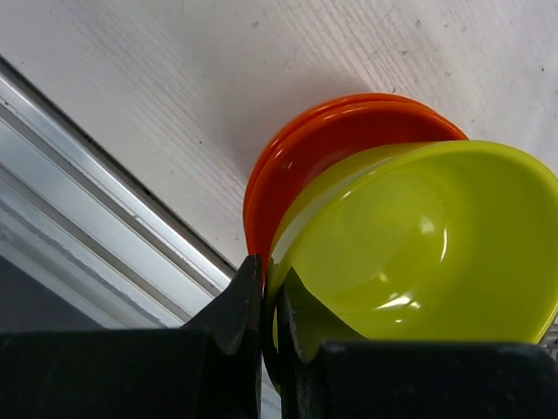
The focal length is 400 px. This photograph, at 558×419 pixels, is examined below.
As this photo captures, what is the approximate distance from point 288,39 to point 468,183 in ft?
0.379

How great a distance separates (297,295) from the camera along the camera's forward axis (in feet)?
0.335

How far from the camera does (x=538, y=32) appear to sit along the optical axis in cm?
21.9

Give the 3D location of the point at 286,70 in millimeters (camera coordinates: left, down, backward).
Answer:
(-4, -74, -211)

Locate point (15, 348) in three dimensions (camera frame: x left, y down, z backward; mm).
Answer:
(23, 12, -34)

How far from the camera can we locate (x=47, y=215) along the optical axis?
227mm

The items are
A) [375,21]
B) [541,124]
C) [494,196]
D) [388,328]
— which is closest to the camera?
[494,196]

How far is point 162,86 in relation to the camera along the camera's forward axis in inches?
8.16

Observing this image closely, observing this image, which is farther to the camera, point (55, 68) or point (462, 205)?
point (55, 68)

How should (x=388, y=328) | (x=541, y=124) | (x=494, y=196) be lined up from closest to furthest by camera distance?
1. (x=494, y=196)
2. (x=388, y=328)
3. (x=541, y=124)

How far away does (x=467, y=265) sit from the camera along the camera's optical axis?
0.561ft

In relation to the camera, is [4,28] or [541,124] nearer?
[4,28]

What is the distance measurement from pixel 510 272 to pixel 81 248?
0.227 m

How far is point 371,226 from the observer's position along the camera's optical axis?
0.172 m

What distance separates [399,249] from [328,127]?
6.3 centimetres

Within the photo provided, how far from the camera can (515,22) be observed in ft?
0.705

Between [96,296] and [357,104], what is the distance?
0.202 metres

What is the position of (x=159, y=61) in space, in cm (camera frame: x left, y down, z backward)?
(6.2, -7.6, -20.2)

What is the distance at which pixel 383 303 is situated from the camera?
0.602ft

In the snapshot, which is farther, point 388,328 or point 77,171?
point 77,171

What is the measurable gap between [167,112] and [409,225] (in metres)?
0.137

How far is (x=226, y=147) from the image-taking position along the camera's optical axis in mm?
226

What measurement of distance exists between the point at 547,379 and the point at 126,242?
0.780 ft
